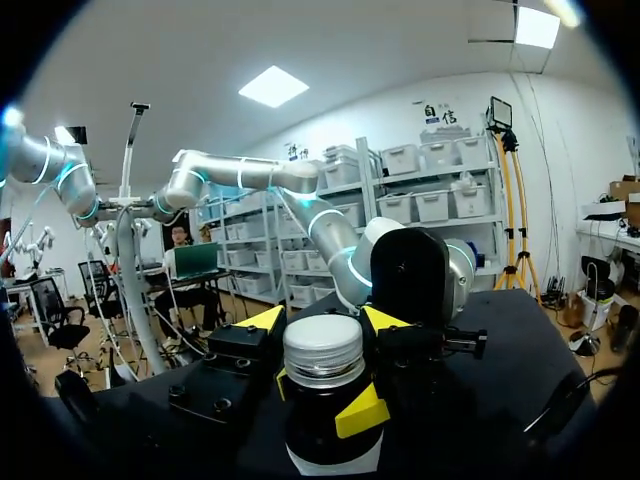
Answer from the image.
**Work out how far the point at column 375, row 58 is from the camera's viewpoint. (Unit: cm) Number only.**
150.9

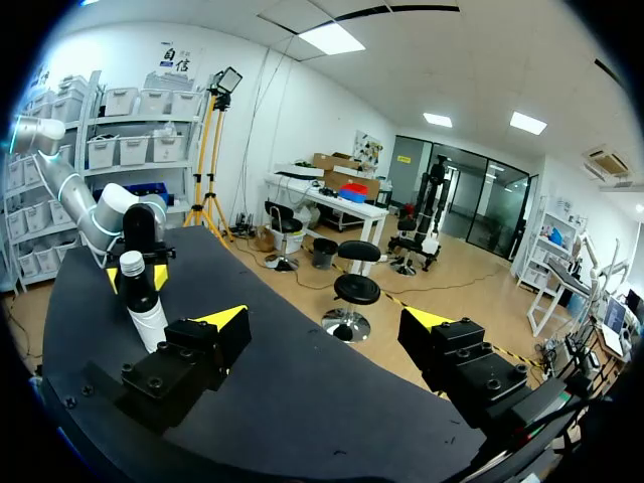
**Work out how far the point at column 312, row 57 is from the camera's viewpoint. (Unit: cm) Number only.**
215.3

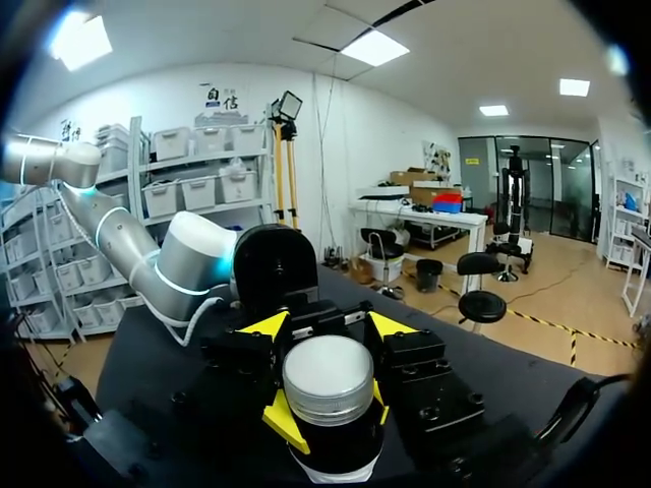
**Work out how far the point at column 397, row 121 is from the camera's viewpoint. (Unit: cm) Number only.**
308.8

